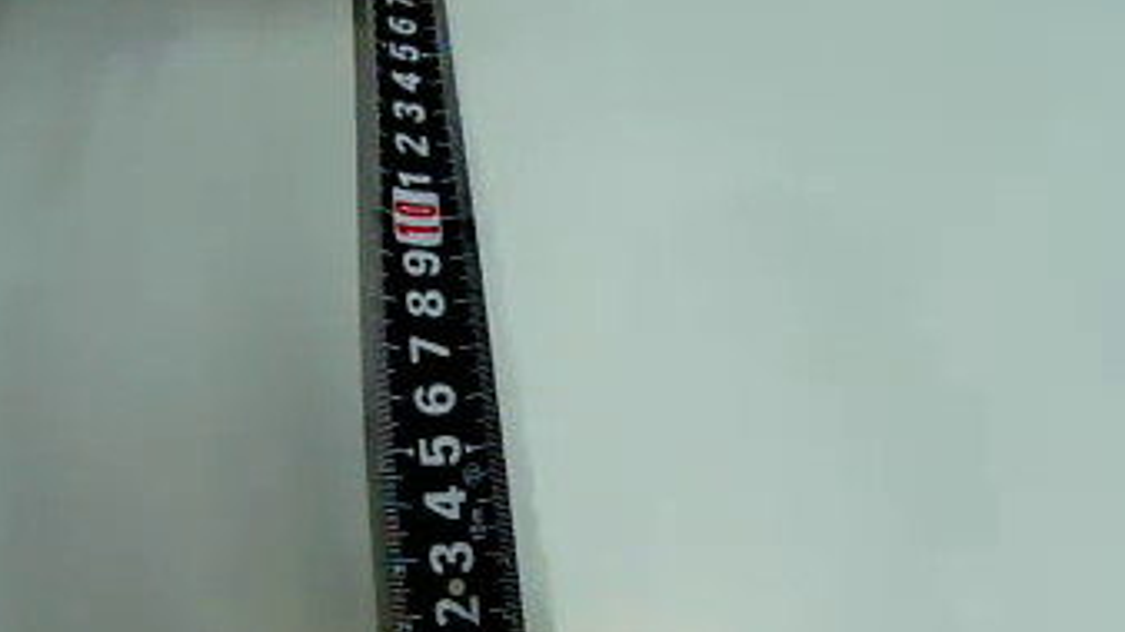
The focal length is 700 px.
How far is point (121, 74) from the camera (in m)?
0.18
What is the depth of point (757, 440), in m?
0.14
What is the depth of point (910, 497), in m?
0.13
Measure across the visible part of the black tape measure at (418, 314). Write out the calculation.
Physical span ≈ 2.3 cm
Opposite edges: (366, 320), (485, 308)
Span in the image = √((485 − 366)² + (320 − 308)²) = 120 px
